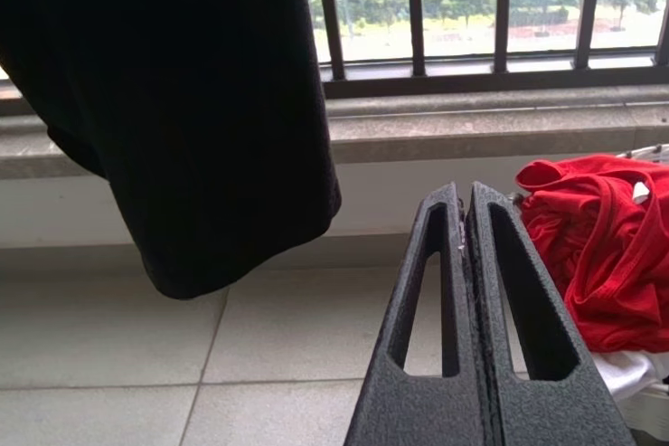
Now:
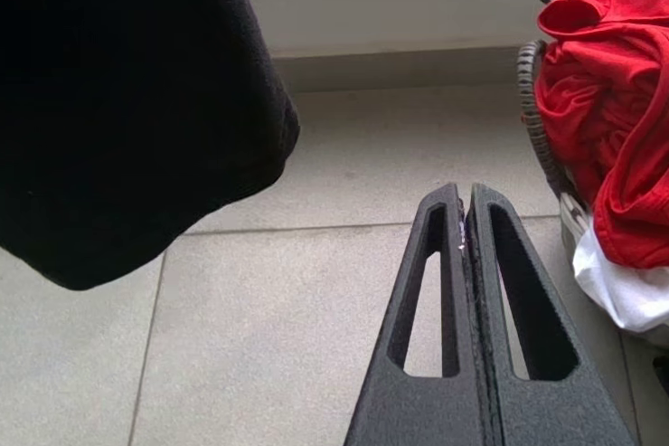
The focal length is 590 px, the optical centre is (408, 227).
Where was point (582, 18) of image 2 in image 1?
[548, 177]
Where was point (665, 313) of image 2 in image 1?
[625, 386]
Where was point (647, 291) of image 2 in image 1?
[611, 370]
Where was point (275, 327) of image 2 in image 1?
out of view
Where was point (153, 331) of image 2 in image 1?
out of view
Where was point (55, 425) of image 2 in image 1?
out of view
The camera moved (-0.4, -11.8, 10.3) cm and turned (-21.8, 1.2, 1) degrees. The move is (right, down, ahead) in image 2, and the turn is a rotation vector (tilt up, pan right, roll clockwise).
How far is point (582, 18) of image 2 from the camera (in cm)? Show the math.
Same point in image 1: (548, 177)
Lens distortion: small
Without the rotation = (548, 177) rotated by (21.8, -1.2, -1) degrees = (547, -71)
Shift in y = -71 - 18 = -89 px
Pixels from centre = -71 - 227 = -298 px
Depth = (focal length * move down - pixels from centre * move ahead) / shift = (590 * (-11.8) - (-298) * 10.3) / (-89) = (-6962 - (-3069.4)) / (-89) = -3892.6 / (-89) = 43.7 cm
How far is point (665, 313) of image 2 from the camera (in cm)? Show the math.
Same point in image 1: (625, 386)
Lens distortion: small
Without the rotation = (625, 386) rotated by (21.8, -1.2, -1) degrees = (606, 154)
Shift in y = 154 - 313 = -159 px
Pixels from centre = 154 - 227 = -73 px
Depth = (focal length * move down - pixels from centre * move ahead) / shift = (590 * (-11.8) - (-73) * 10.3) / (-159) = (-6962 - (-751.9)) / (-159) = -6210.1 / (-159) = 39.1 cm
